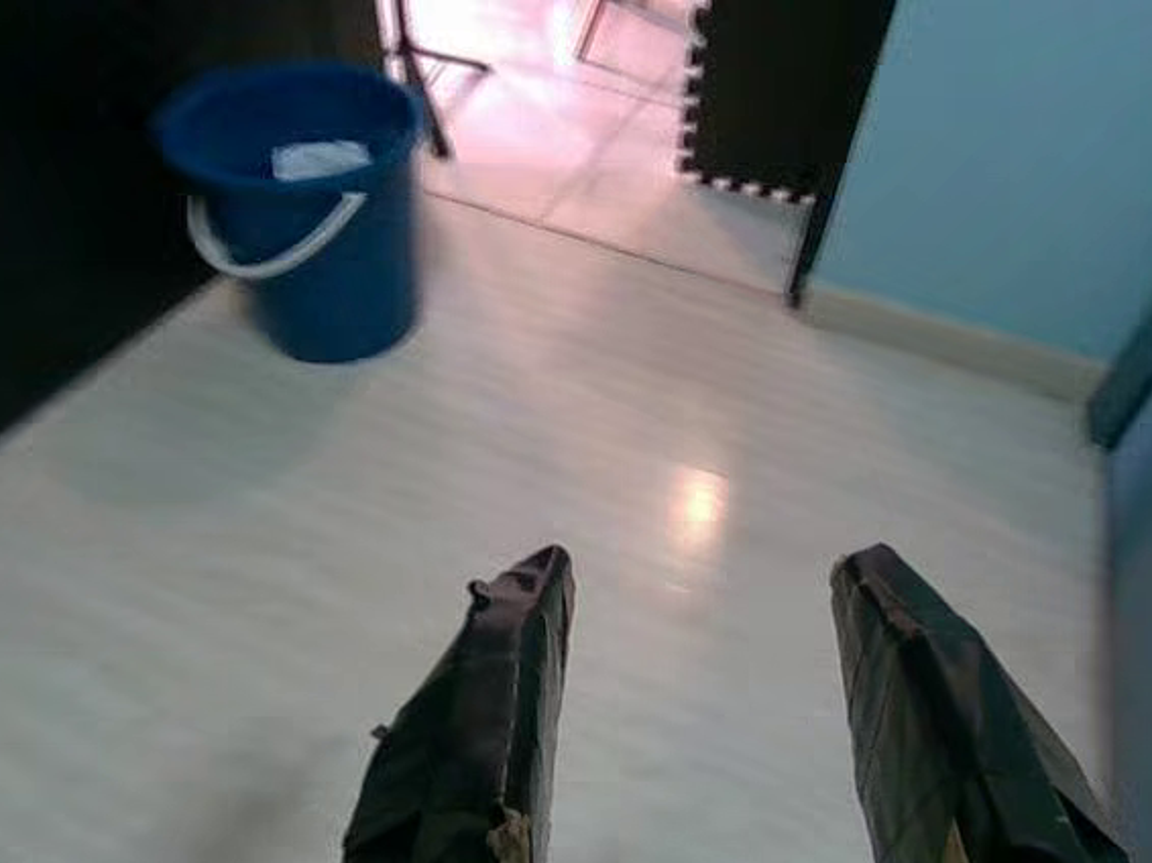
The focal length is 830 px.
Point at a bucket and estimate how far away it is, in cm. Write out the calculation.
Pixel: (322, 245)
Endpoints: (289, 66), (289, 353)
Size in the image = 353 − 66 = 287 px
Physical size ≈ 35.0 cm
Depth = focal length × physical size ÷ size in the image = 830 × 35.0 ÷ 287 = 101.2 cm
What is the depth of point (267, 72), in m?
1.005
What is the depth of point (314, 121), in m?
1.059
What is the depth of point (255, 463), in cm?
94.9
